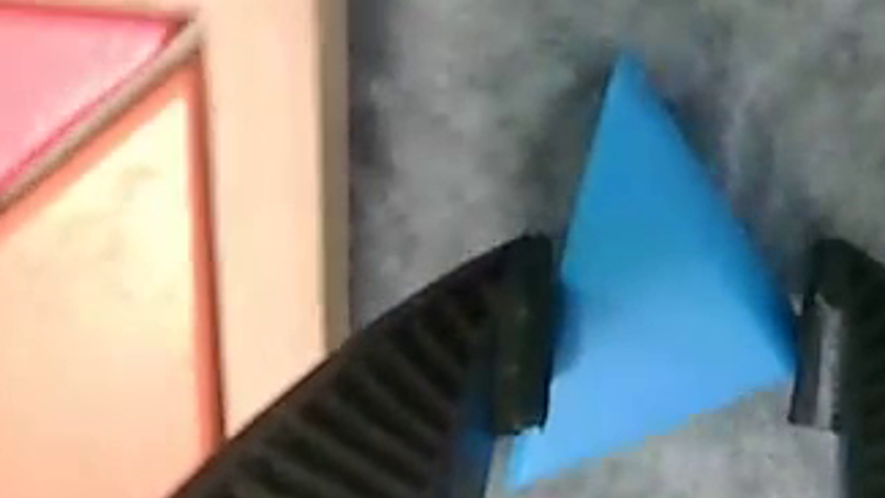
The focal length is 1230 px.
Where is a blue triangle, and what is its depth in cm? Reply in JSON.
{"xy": [654, 265], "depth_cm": 10.8}
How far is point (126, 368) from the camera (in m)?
0.116
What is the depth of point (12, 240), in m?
0.111
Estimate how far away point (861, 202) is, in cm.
11.6
